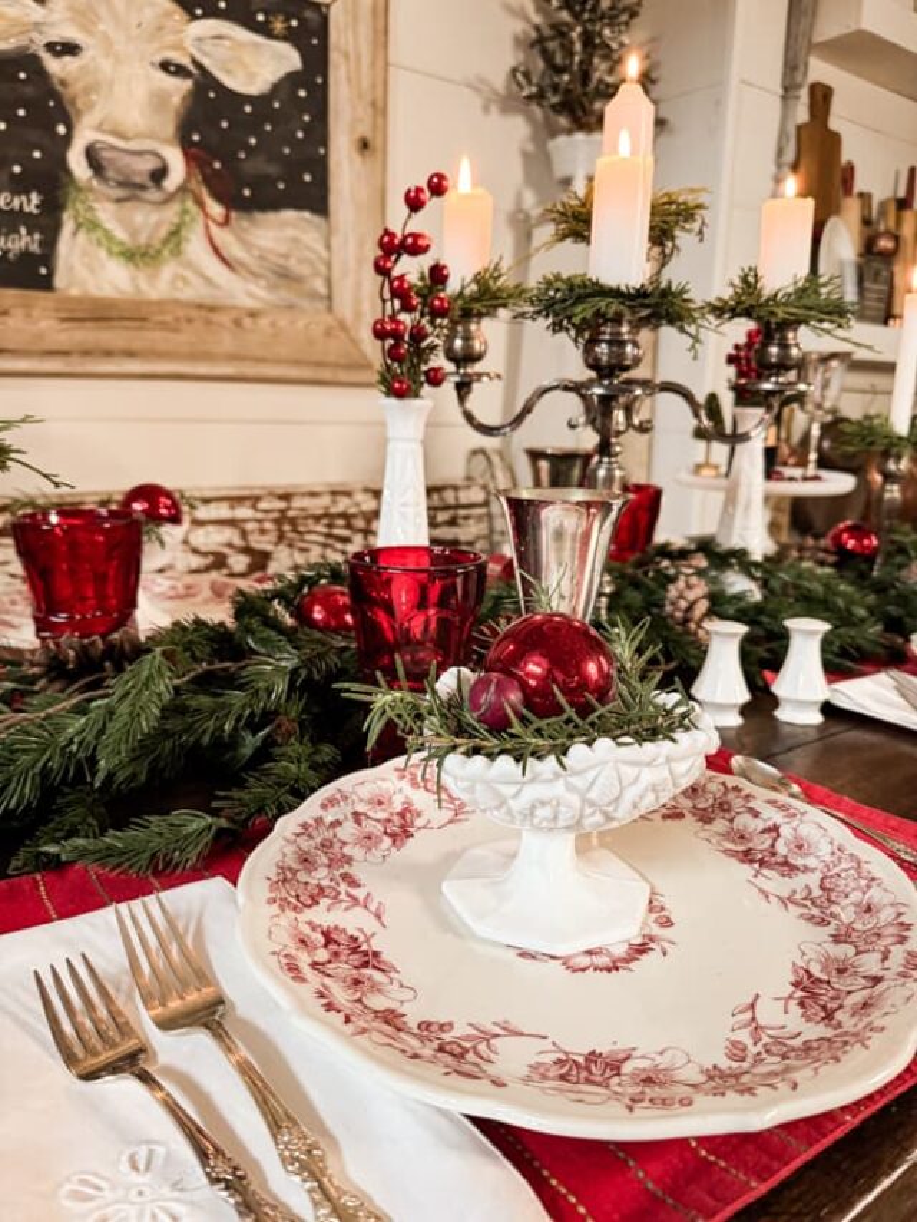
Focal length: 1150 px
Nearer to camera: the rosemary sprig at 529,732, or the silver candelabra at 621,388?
The rosemary sprig
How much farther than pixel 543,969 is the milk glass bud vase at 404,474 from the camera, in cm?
Roughly 44.7 centimetres
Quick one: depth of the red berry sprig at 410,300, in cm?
Roughly 89.3 centimetres
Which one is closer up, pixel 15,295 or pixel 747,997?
Pixel 747,997
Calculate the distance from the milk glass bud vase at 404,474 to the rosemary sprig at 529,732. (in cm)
Roughly 48.3 centimetres
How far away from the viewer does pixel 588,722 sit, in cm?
Roughly 50.6 centimetres
